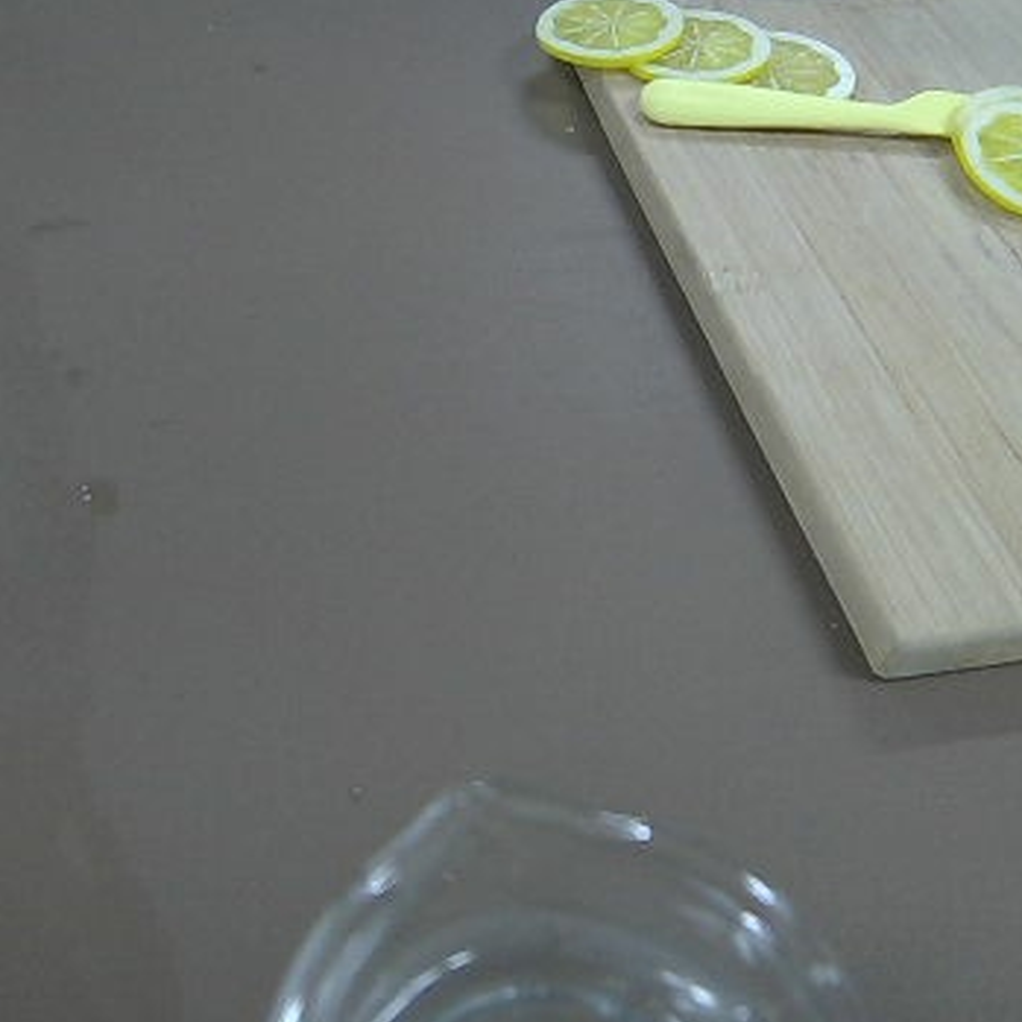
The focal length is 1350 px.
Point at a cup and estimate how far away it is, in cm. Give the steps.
Position in the image: (531, 953)
Opposite edges: (303, 948), (824, 948)
Size in pixels = 824 - 303 = 521 px
Real size ≈ 11.5 cm
Distance from the camera = focal length * real size / size in pixels = 1350 * 11.5 / 521 = 29.8 cm
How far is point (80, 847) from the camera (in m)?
0.312
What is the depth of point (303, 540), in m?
0.378
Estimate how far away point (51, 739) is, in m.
0.331
